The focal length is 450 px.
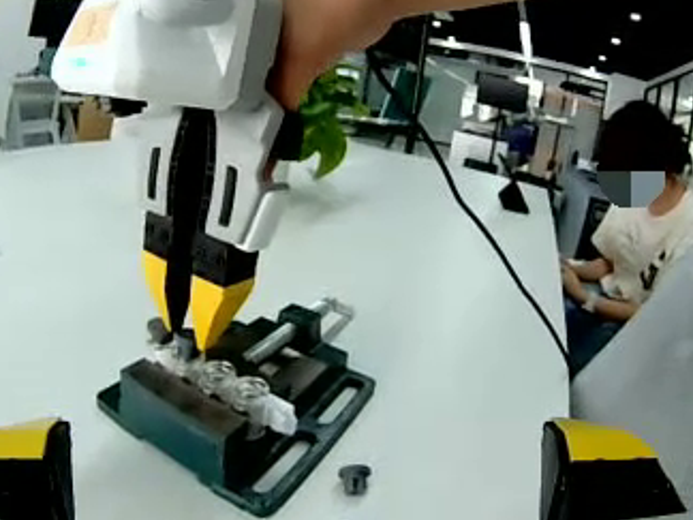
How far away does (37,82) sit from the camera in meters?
2.233

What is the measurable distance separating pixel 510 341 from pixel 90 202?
0.641 m

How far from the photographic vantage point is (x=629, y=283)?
3.423 ft

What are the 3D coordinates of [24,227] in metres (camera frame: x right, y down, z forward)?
(-0.428, -0.038, 0.492)

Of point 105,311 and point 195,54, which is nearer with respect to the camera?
point 195,54

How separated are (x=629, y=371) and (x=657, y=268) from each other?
32.91 inches

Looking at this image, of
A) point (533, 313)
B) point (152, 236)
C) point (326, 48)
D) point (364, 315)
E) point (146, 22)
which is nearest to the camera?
point (146, 22)

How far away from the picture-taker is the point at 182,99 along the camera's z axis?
144mm

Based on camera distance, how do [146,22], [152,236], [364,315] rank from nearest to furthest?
[146,22] → [152,236] → [364,315]

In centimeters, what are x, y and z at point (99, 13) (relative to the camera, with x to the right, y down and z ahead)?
(-8.1, -8.2, 11.8)

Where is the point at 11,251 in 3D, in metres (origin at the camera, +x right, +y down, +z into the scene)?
(-0.385, -0.005, 0.418)

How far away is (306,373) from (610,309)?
0.960 m

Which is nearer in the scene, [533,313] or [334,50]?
[334,50]

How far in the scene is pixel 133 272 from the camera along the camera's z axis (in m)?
0.446

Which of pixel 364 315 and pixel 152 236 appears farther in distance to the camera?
pixel 364 315

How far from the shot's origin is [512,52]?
5.161 meters

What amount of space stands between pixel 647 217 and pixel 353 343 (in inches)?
39.71

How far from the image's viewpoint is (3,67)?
10.974 feet

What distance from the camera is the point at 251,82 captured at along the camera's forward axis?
0.526 feet

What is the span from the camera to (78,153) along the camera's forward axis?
3.173 ft

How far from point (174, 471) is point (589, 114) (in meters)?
6.019

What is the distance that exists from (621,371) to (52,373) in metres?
0.452

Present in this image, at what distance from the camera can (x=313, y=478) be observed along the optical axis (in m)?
0.245
